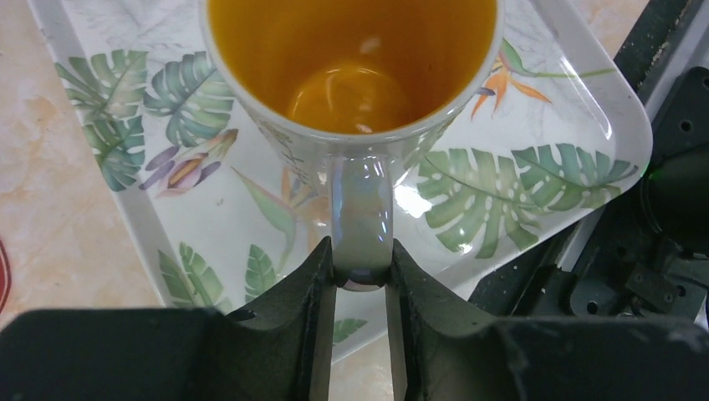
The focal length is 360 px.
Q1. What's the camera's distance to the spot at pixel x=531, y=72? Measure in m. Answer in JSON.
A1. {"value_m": 0.243}

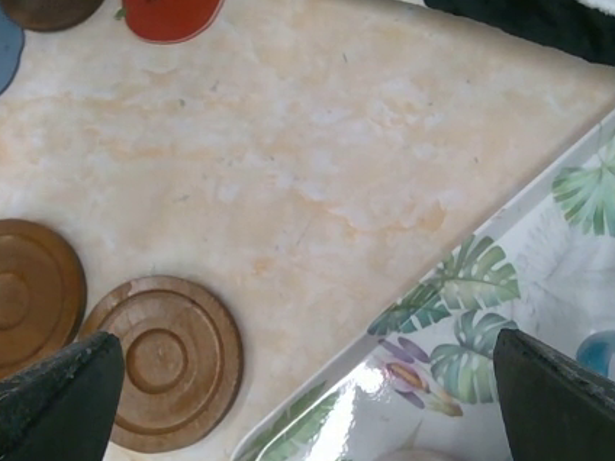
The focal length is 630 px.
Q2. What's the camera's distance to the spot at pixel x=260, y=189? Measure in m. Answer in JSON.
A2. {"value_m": 0.416}

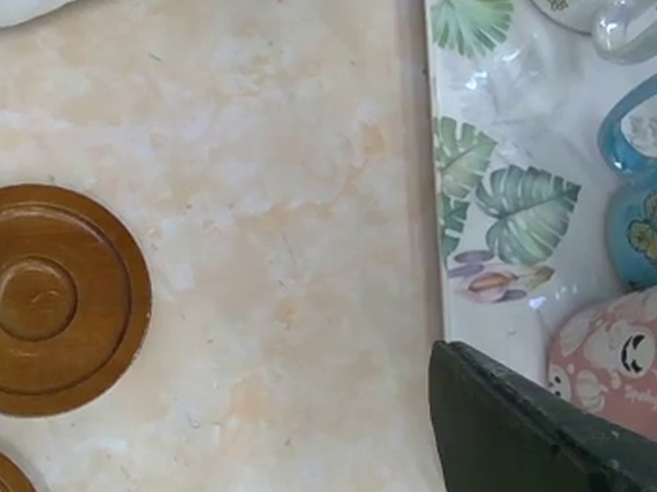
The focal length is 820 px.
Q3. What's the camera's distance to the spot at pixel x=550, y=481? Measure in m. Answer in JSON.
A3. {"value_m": 0.104}

